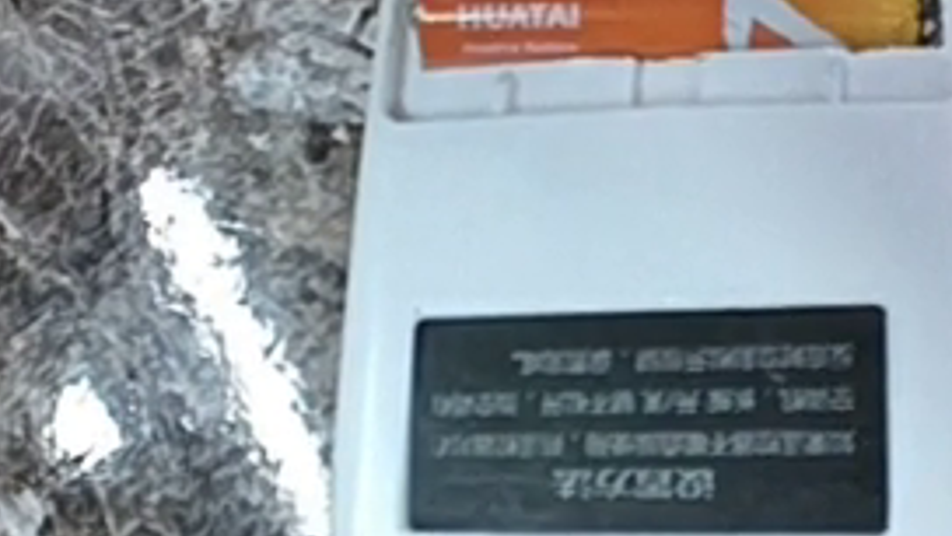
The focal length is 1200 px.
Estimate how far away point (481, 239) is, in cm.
9.5
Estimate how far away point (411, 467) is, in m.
0.093
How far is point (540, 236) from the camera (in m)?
0.094
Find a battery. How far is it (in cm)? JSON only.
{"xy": [652, 5], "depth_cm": 9.6}
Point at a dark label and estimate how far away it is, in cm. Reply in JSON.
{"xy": [645, 418], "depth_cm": 9.0}
